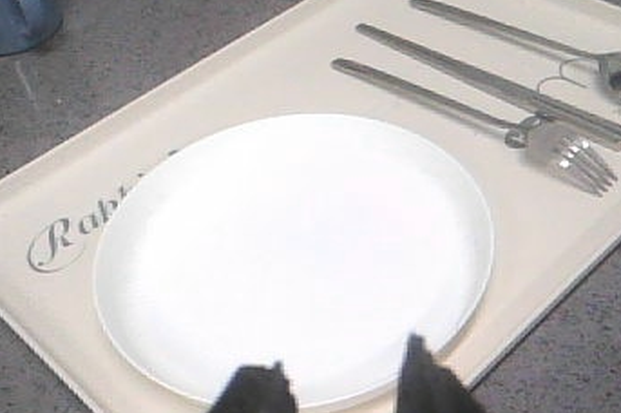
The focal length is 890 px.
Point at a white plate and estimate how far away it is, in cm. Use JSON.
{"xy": [301, 241], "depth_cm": 43.2}
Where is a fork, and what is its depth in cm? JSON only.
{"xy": [574, 160], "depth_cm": 45.9}
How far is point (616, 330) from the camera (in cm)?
38.6
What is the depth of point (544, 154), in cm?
46.4
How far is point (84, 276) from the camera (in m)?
0.432
